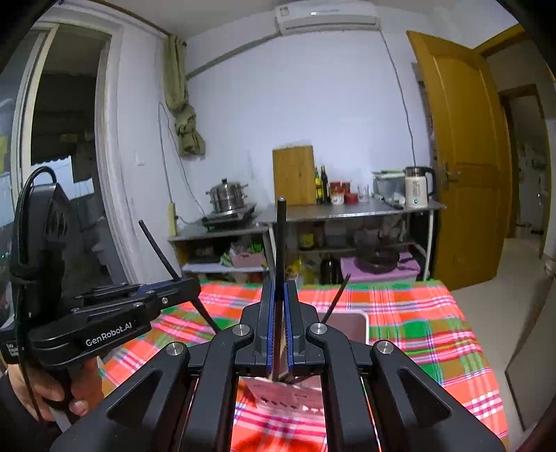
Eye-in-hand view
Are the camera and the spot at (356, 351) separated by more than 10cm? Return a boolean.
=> False
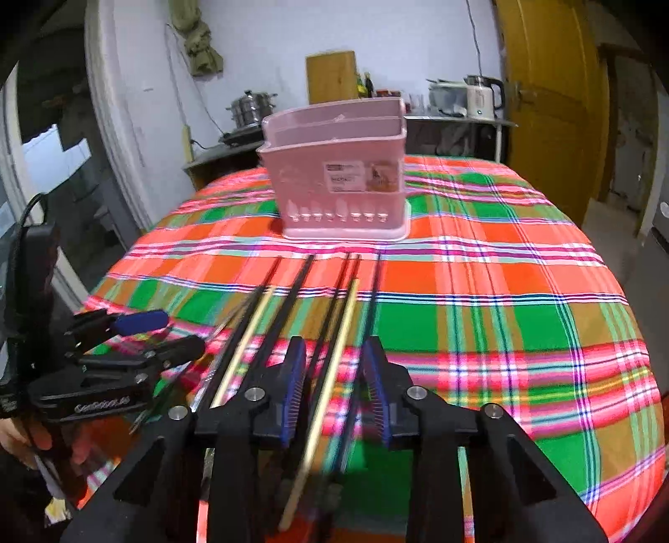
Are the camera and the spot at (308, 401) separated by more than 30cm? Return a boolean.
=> False
